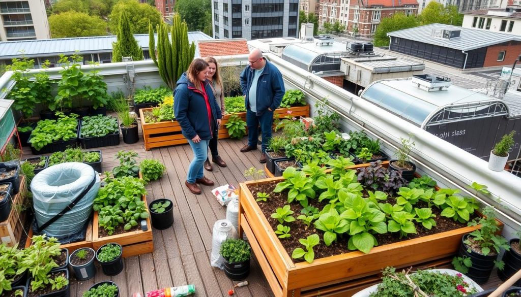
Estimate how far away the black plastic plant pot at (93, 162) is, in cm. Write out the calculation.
Edges: (98, 150), (98, 173)
Physical size: about 28.1 cm
Apparent size = 173 - 150 = 23 px
Focal length: about 350 px
Distance from the camera = focal length * physical size / apparent size = 350 * 28.1 / 23 = 427.6 cm
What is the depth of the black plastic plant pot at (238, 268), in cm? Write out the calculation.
Edges: (223, 269), (250, 269)
Physical size: about 22.0 cm
Apparent size = 250 - 223 = 27 px
Distance from the camera = focal length * physical size / apparent size = 350 * 22.0 / 27 = 285.2 cm
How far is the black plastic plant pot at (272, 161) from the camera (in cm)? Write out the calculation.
Edges: (273, 151), (273, 174)
Physical size: about 27.5 cm
Apparent size = 174 - 151 = 23 px
Distance from the camera = focal length * physical size / apparent size = 350 * 27.5 / 23 = 418.5 cm
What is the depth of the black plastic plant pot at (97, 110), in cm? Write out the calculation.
Edges: (90, 110), (106, 110)
Physical size: about 26.8 cm
Apparent size = 106 - 90 = 16 px
Distance from the camera = focal length * physical size / apparent size = 350 * 26.8 / 16 = 586.2 cm
